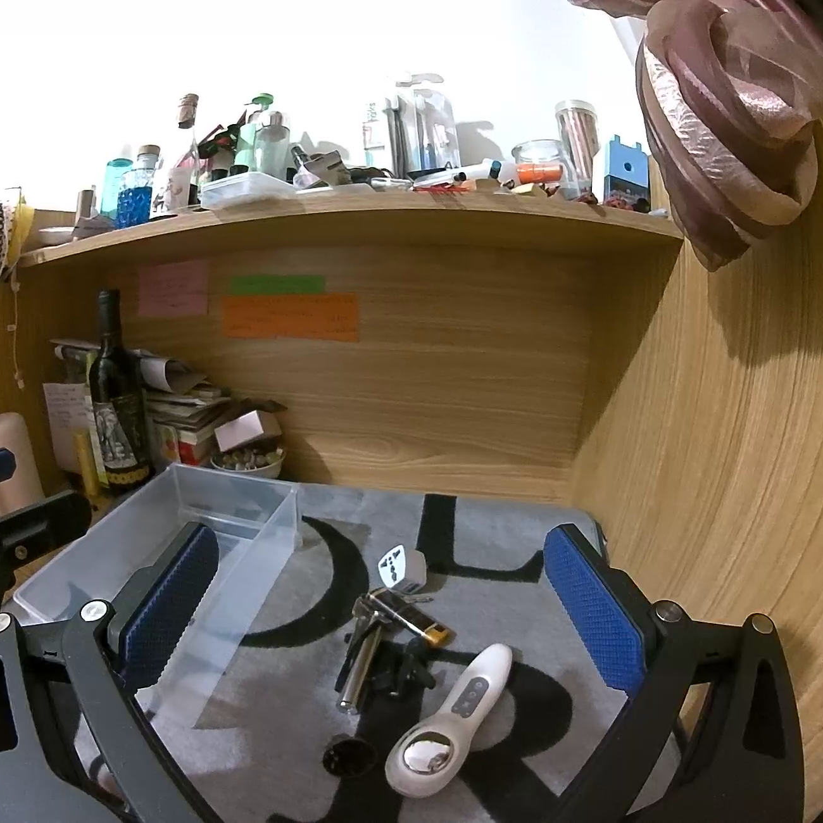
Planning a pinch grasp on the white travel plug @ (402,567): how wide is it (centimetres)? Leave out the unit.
4.9
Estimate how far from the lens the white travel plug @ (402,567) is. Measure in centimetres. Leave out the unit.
33.7
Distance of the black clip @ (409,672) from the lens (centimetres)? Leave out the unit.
24.5
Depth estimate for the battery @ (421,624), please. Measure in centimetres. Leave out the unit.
29.5
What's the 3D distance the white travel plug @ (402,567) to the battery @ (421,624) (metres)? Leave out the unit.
0.058
